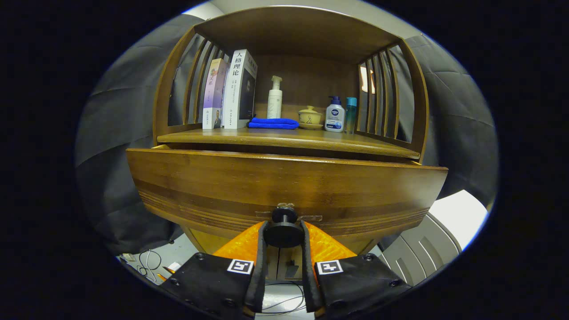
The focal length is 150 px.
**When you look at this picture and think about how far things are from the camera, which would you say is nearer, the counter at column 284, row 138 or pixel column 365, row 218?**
Of the counter at column 284, row 138 and pixel column 365, row 218, the camera is closer to pixel column 365, row 218.

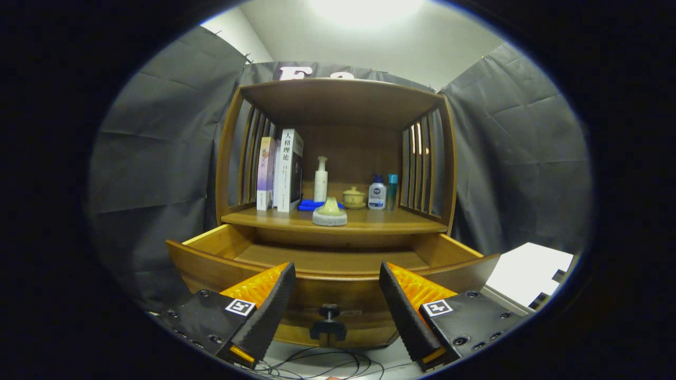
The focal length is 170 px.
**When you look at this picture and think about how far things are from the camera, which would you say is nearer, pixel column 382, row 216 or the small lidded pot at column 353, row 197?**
Of pixel column 382, row 216 and the small lidded pot at column 353, row 197, the camera is closer to pixel column 382, row 216.

